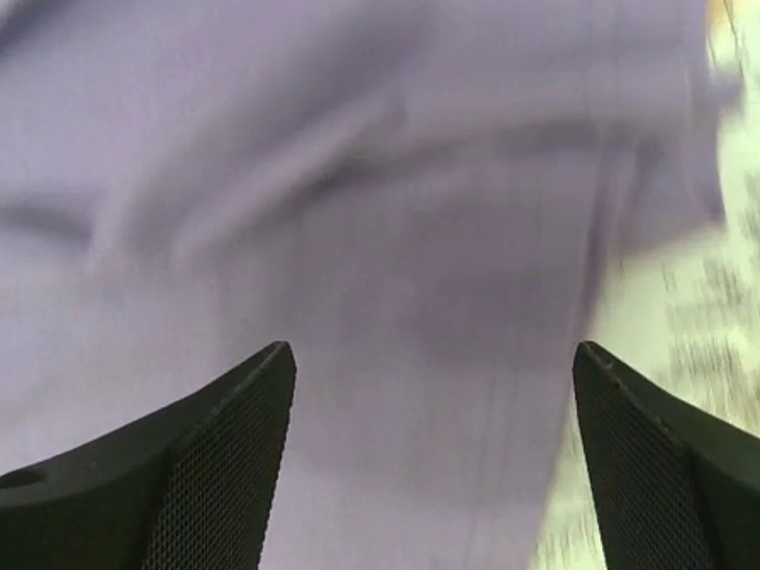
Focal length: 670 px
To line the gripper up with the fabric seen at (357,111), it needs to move 2.0 cm to the left.
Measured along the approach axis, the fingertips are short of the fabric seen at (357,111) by 6.3 cm.
